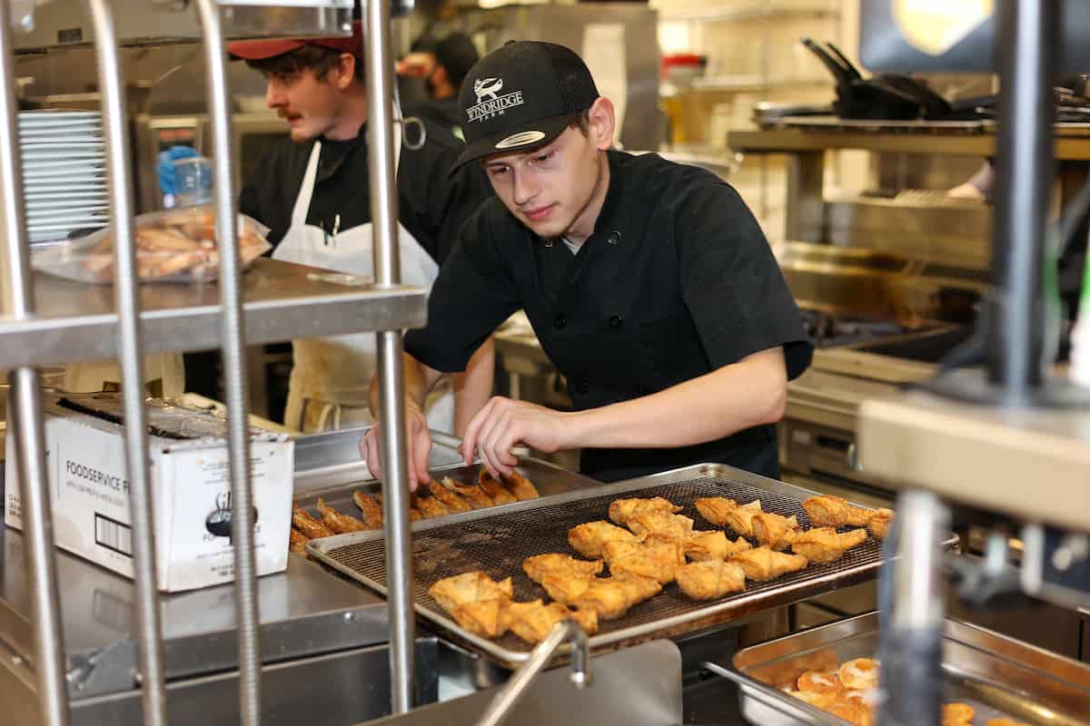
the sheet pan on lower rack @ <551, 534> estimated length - 0.66 m
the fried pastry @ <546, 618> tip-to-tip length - 0.09 m
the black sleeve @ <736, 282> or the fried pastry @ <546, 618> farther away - The black sleeve
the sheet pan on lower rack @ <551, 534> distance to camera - 2.38 m
